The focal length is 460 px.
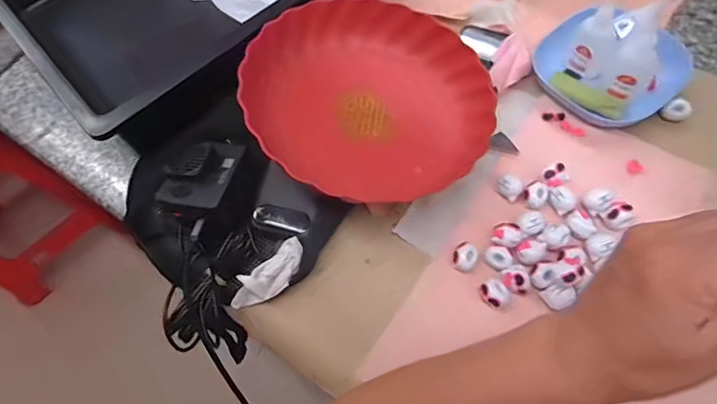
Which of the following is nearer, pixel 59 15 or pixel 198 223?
pixel 198 223

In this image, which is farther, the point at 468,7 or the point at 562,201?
the point at 468,7

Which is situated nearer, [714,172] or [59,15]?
[714,172]

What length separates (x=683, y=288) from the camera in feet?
0.615

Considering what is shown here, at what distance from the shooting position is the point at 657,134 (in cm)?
46.4

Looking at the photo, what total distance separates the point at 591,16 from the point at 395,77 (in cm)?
19.9

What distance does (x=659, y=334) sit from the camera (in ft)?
0.641

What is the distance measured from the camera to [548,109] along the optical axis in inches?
18.94

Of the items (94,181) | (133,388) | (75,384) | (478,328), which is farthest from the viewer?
(133,388)

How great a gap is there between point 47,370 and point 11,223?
659mm

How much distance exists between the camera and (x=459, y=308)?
0.414 metres

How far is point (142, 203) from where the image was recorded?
483 millimetres

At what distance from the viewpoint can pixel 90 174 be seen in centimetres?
53.7

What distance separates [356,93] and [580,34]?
0.777 ft

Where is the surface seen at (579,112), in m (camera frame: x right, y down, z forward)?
(0.228, -0.092, 0.473)

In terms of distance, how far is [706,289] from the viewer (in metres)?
0.183

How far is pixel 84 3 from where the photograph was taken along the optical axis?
58.1cm

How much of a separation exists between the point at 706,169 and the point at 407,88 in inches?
11.71

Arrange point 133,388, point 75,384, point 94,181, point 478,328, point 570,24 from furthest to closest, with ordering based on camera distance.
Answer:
1. point 133,388
2. point 75,384
3. point 94,181
4. point 570,24
5. point 478,328

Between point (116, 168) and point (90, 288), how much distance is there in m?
0.821

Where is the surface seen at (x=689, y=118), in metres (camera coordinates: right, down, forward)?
(0.325, -0.082, 0.451)

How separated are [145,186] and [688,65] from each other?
587 millimetres

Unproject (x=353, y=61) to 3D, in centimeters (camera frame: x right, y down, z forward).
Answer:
(-0.5, -15.3, 50.0)
